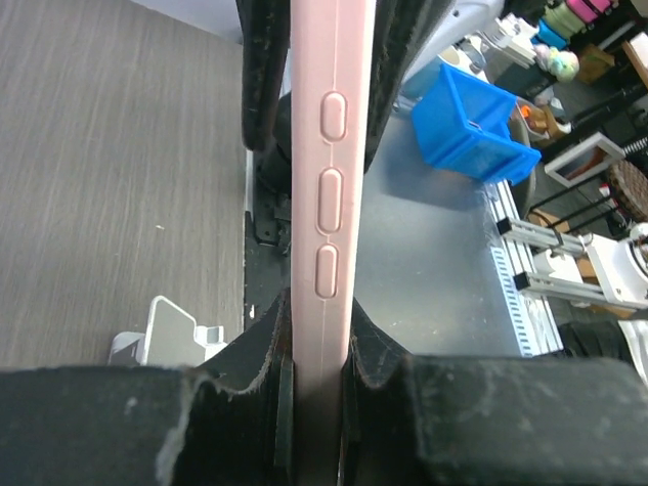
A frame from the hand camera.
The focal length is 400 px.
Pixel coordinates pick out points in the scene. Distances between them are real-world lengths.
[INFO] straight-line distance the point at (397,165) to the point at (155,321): 20.7 inches
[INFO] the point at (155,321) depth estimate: 10.8 inches
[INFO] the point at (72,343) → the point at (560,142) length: 127.2 inches
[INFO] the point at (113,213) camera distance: 16.4 inches
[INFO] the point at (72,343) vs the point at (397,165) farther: The point at (397,165)
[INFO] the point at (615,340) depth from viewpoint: 29.7 inches
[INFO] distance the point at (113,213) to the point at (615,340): 34.3 inches
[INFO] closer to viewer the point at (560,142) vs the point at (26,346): The point at (26,346)
